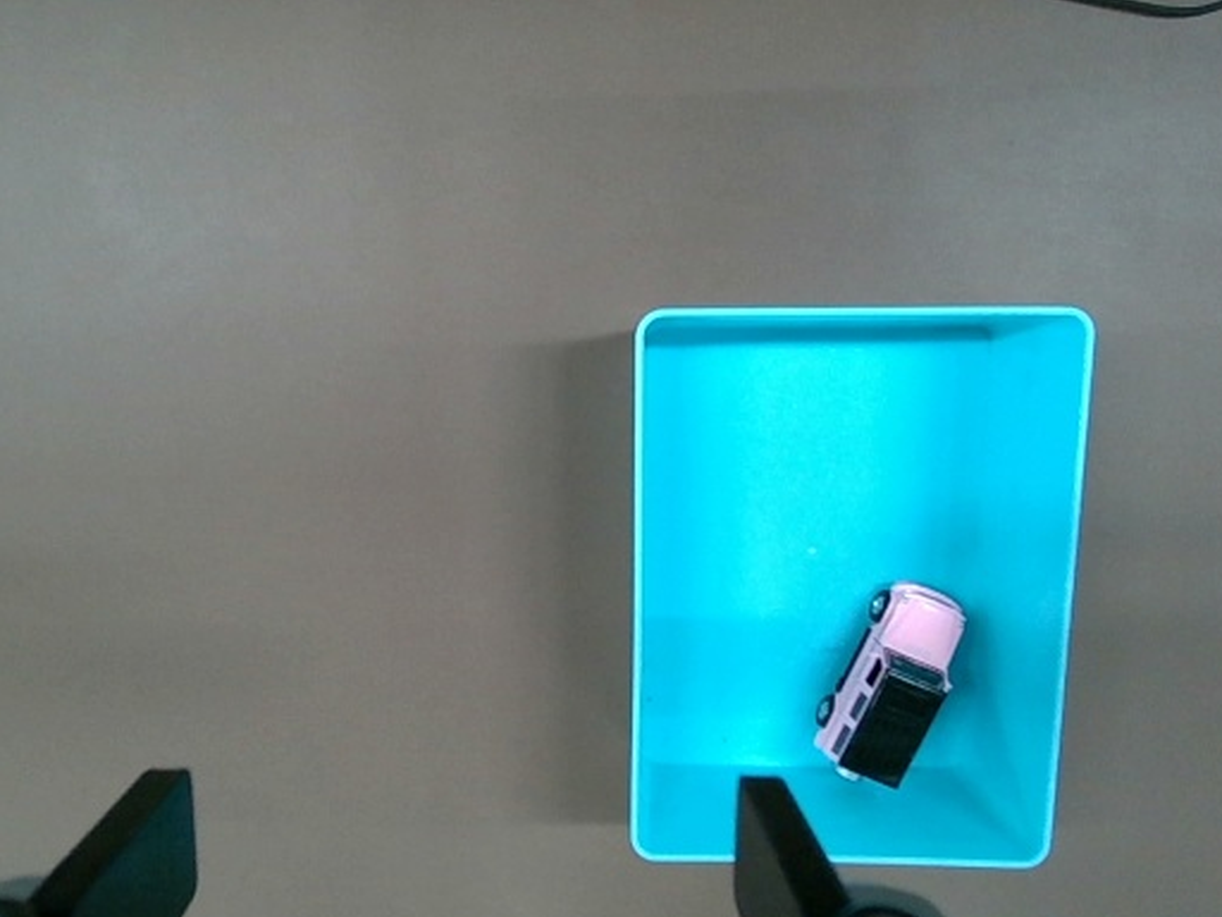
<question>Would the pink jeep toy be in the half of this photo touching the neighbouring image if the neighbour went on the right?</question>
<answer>yes</answer>
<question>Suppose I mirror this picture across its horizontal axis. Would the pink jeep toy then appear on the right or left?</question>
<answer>right</answer>
